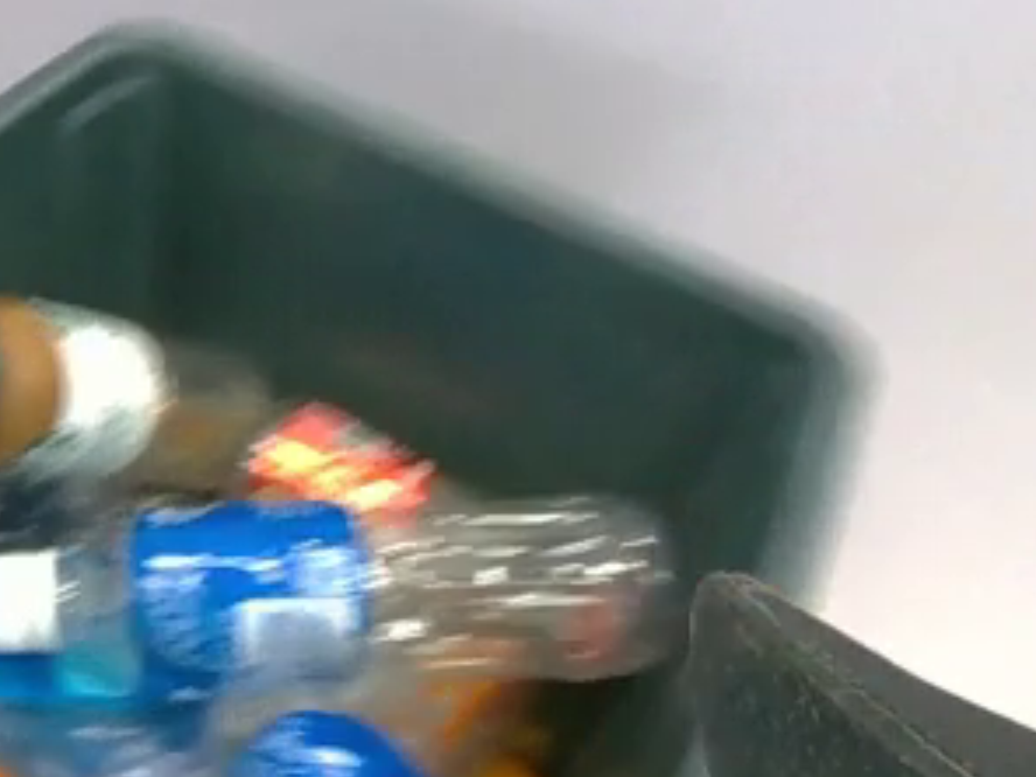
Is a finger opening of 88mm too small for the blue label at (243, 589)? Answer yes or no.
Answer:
No
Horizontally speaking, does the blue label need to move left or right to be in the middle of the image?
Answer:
right
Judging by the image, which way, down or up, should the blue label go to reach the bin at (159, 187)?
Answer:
up
